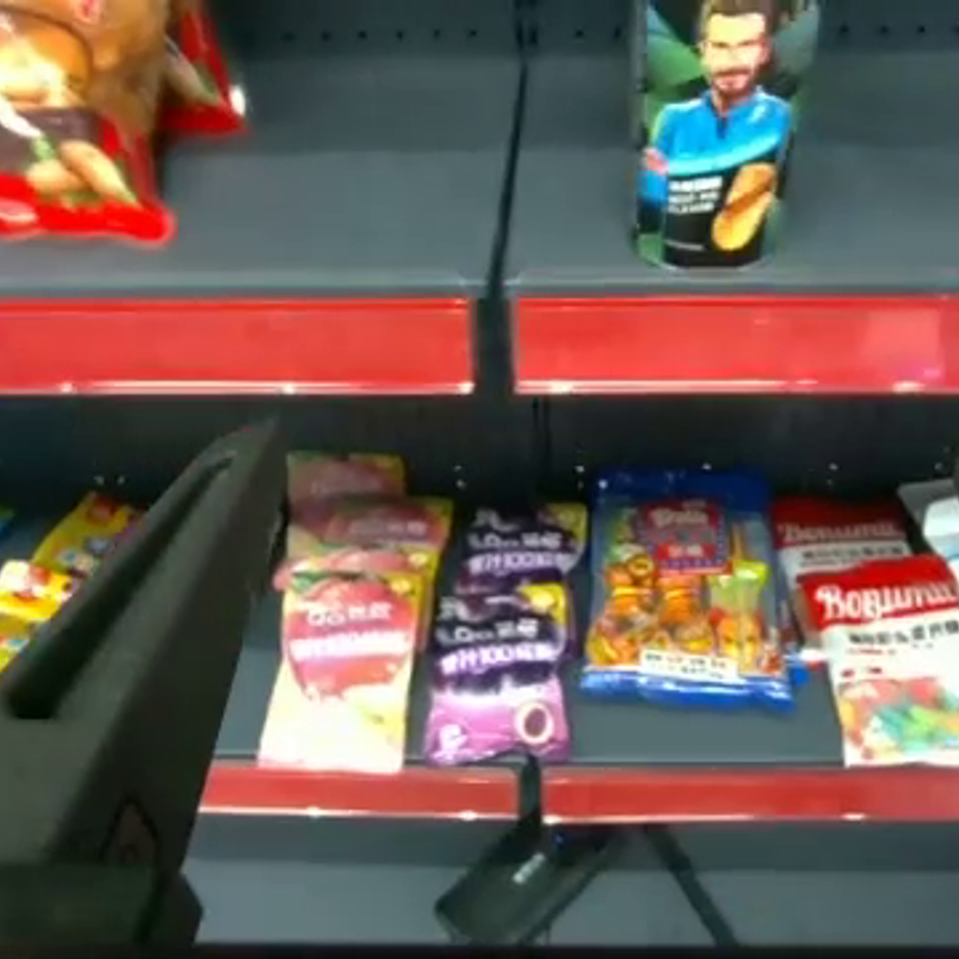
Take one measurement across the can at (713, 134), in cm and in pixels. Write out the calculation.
Physical span ≈ 5.9 cm
Opposite edges: (640, 134), (792, 134)
Span in the image = 792 − 640 = 152 px
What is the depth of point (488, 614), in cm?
74.8
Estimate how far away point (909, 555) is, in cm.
75.5
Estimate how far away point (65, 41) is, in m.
0.398
